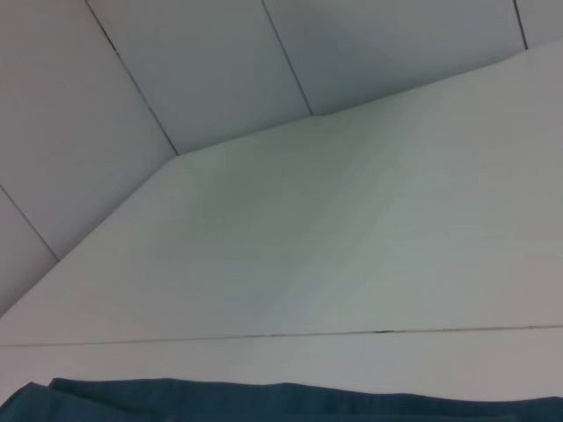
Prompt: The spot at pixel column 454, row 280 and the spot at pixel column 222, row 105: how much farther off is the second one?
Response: 68.2 cm

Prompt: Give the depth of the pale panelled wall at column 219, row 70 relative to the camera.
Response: 109.5 cm

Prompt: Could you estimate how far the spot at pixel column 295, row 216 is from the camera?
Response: 71.2 cm

